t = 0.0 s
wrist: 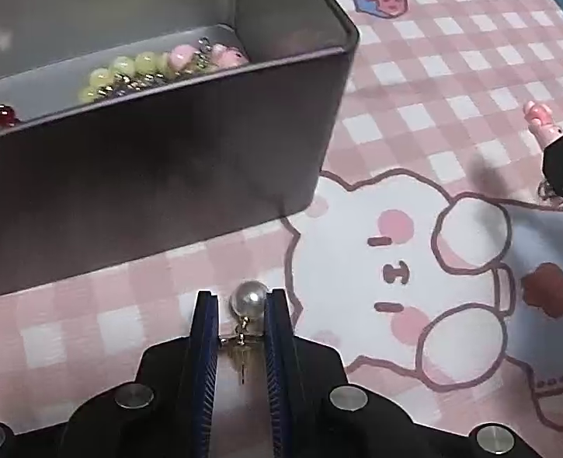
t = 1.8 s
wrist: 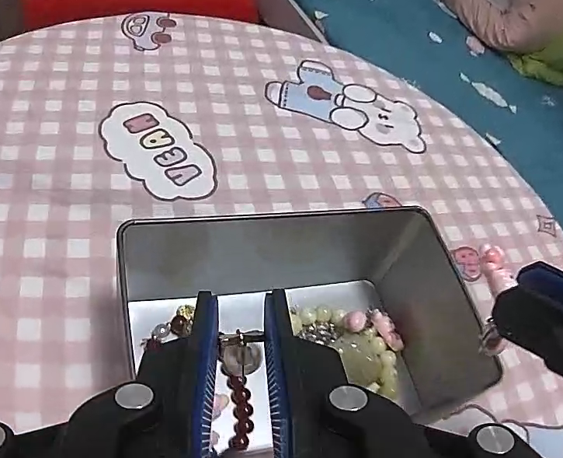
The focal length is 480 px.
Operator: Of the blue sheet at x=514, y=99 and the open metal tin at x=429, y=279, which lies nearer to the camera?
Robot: The closer one is the open metal tin.
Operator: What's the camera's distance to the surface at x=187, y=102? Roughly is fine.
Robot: 339 mm from the camera.
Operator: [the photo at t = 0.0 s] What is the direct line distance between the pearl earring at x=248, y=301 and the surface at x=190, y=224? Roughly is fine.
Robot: About 28 mm, straight-line.
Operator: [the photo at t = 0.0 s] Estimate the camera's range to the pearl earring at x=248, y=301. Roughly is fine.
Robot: 136 mm.
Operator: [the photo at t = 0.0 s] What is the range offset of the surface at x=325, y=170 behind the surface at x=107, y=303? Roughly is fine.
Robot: By about 29 mm.
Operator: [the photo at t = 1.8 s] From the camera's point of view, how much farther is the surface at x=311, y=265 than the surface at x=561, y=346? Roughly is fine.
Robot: It's 127 mm deeper.
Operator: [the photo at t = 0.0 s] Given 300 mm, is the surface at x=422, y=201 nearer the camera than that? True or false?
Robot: True.
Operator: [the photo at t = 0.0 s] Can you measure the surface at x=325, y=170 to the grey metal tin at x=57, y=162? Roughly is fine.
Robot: About 96 mm, straight-line.
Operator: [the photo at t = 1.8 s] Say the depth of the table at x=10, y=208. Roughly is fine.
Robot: I'd say 244 mm.
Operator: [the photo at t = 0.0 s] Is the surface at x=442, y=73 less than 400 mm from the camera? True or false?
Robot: True.
